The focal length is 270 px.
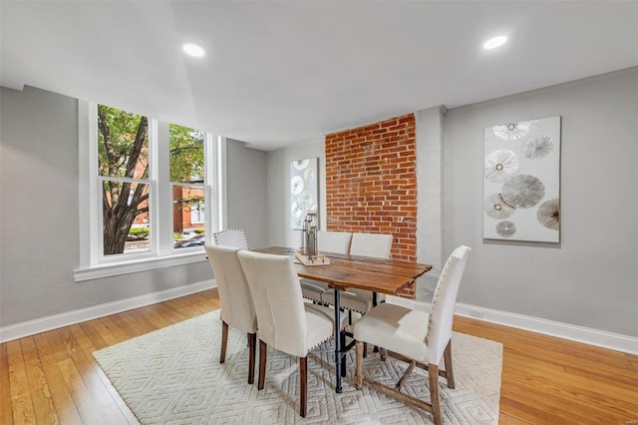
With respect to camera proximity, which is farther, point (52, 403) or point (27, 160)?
point (27, 160)

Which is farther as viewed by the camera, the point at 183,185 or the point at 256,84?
the point at 183,185

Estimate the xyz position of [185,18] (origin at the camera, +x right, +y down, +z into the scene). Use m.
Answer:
(-0.77, -1.13, 1.57)

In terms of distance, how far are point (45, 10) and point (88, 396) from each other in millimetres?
2351

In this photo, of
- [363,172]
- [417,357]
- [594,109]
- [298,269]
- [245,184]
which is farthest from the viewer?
[245,184]

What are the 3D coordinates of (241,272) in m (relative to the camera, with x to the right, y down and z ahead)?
(-0.51, 0.40, 1.79)

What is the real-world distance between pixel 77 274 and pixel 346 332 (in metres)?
2.89

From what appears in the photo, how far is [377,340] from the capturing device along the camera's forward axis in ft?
5.37

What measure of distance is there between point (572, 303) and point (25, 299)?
508cm

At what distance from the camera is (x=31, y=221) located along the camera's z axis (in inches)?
102

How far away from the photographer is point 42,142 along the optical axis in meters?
2.66

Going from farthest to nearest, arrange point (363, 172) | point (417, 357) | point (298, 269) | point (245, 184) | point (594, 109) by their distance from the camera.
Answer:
point (245, 184) > point (363, 172) > point (594, 109) > point (298, 269) > point (417, 357)

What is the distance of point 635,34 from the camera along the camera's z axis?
5.76ft

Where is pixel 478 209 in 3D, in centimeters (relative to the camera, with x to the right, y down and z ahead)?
(170, -4, 288)

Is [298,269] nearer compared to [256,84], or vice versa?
[298,269]

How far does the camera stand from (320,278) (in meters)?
1.72

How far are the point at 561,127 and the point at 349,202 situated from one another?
2280 mm

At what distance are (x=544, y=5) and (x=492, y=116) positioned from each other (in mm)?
1414

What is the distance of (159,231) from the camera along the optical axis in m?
3.62

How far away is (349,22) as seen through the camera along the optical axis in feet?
5.30

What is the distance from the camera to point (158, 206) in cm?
360

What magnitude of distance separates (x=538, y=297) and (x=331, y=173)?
2715 millimetres

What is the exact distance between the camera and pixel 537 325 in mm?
2564
